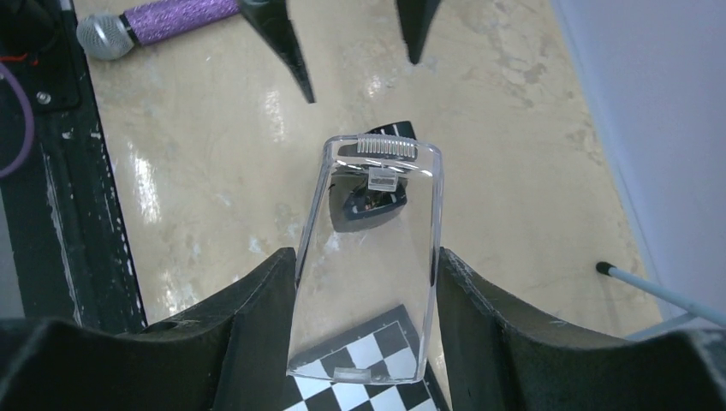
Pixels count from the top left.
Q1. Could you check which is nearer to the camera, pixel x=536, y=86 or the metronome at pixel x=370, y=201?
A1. The metronome at pixel x=370, y=201.

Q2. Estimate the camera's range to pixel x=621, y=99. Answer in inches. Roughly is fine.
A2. ~23 inches.

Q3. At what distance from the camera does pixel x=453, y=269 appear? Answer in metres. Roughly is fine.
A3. ~0.12 metres.

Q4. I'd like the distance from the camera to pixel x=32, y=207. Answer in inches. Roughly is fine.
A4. ~17 inches.

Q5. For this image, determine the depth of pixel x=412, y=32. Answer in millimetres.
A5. ~267 millimetres.

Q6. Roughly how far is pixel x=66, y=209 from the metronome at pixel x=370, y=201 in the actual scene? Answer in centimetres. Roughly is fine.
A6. ~47 centimetres.

